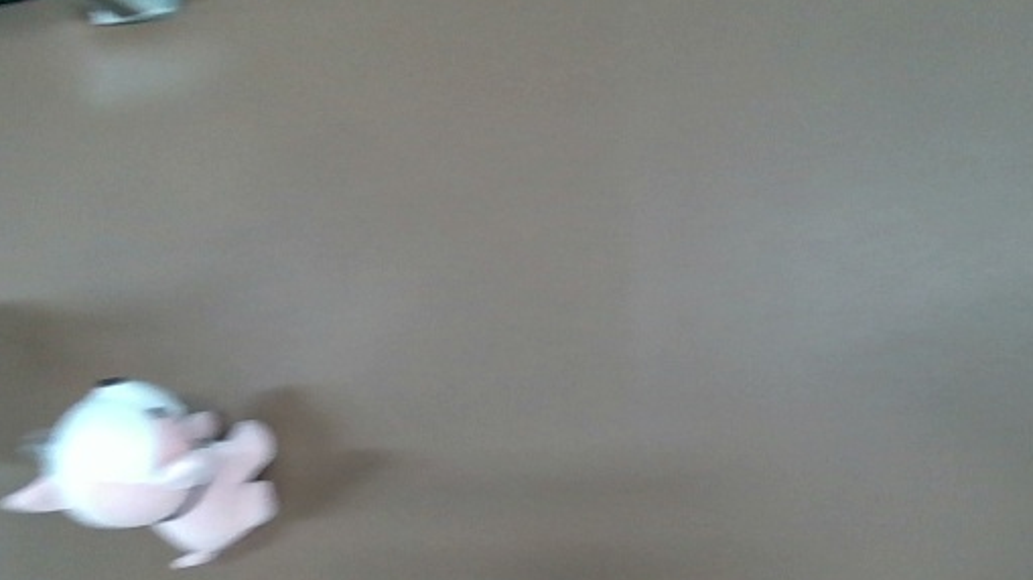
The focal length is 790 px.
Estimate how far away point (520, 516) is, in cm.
65.3
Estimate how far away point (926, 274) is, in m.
0.56
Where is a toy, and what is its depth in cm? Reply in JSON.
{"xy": [126, 459], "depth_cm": 57.1}
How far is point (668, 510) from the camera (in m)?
0.62
